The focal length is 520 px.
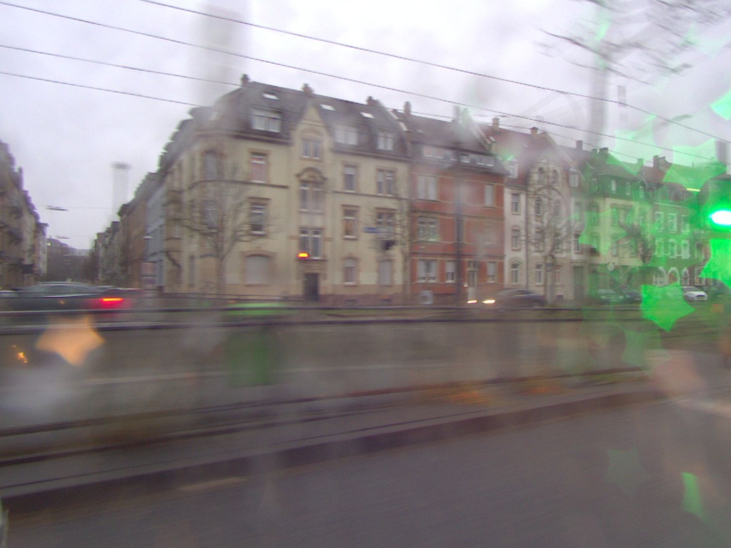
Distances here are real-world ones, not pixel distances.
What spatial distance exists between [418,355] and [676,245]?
70509 millimetres

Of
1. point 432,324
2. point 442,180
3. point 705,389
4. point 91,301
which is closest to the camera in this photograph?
point 432,324

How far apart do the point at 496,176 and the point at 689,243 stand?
3375 cm

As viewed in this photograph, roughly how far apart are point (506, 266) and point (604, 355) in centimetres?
4392

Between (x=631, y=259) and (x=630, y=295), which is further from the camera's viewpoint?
(x=631, y=259)

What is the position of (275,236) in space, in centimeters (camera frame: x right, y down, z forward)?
(-668, -263, 3857)

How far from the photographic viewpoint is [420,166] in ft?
148

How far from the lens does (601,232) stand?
57.2 metres

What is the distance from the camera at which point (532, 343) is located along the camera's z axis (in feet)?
20.8

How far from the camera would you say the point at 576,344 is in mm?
7723

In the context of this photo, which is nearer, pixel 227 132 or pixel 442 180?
pixel 227 132

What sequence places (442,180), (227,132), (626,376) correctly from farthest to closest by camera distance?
(442,180)
(626,376)
(227,132)

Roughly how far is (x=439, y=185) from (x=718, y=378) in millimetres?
39658

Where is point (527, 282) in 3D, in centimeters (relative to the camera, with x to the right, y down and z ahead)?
(1602, 81, 5112)

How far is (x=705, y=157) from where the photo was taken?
905 cm

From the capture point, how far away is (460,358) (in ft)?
18.8

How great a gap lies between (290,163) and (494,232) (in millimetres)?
21005

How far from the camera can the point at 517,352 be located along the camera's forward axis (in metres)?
6.29

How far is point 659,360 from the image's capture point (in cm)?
891

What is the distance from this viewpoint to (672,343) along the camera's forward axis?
38.8ft

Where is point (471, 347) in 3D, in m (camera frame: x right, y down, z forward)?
(1.18, 0.78, 5.74)

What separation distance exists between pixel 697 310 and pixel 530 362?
73.6ft

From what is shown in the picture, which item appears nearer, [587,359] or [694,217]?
[587,359]
